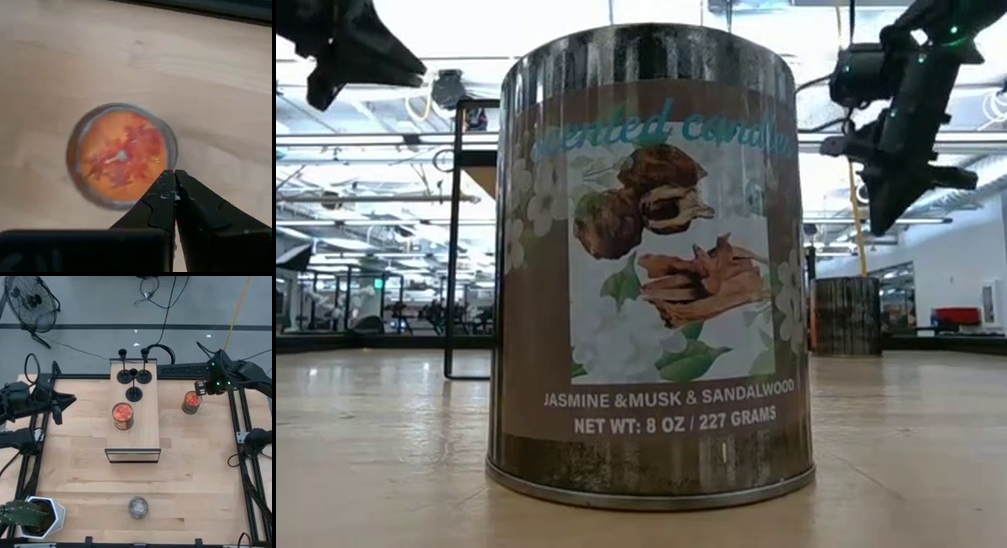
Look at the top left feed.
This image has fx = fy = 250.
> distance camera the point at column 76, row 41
27.4 cm
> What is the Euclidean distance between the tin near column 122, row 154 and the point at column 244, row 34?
17.0 cm
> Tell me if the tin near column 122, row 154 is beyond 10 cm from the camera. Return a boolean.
True
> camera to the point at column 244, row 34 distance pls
23.4 cm
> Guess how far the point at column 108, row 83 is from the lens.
26.5 cm
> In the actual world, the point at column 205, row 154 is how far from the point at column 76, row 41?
18.6 cm
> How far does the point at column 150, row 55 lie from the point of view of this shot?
25.5 cm
